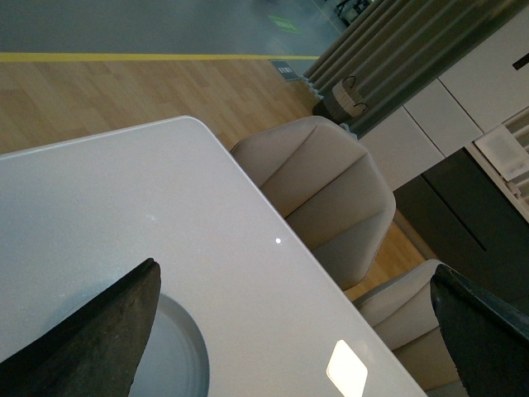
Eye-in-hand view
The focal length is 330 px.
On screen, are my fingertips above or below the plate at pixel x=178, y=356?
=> above
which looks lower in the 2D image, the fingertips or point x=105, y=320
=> point x=105, y=320
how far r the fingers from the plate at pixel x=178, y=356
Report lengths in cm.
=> 39.5 centimetres
